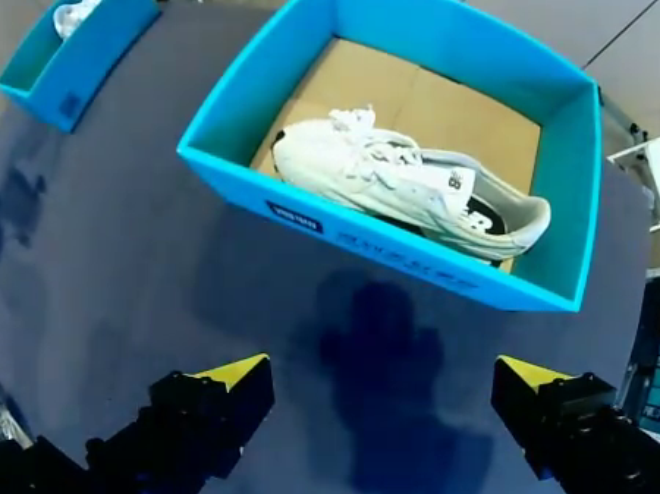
Q: Estimate the real-world distance between the laced shoe seen at (401, 175) and the point at (263, 13). No need to be exact. Reply in plain English.
A: roughly 427 mm
Q: Judging from the image, how far is the point at (354, 351) from the point at (204, 310)? No need to be exact. Reply in plain English.
A: About 184 mm apart.
Q: What depth does the camera see the point at (150, 374) at? No need to be exact. Reply in plain English.
A: Looks like 334 mm.
Q: What's the distance to the laced shoe seen at (401, 175) from the camera position? No need to be exact. Reply in plain English.
A: It's about 256 mm away.
